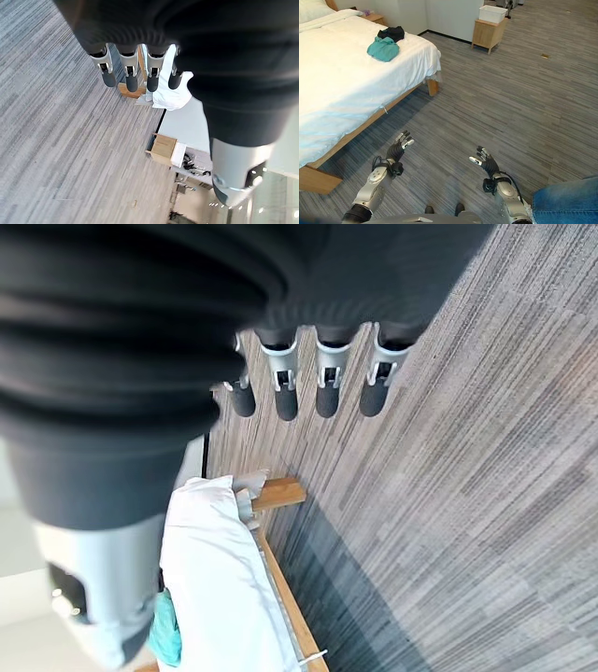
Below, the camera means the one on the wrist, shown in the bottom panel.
For this image, is the camera closer to the surface at x=43, y=542 or not, when compared with the surface at x=570, y=540? Yes or no?
yes
Need depth of the surface at x=82, y=556 from the camera.
about 6.8 cm
Tell me how far into the scene the surface at x=506, y=565 sits, measured from the camera.
about 63.6 cm
please estimate depth for the surface at x=464, y=535
about 70.0 cm
Estimate the distance between the camera and the surface at x=158, y=529.
about 8.0 cm
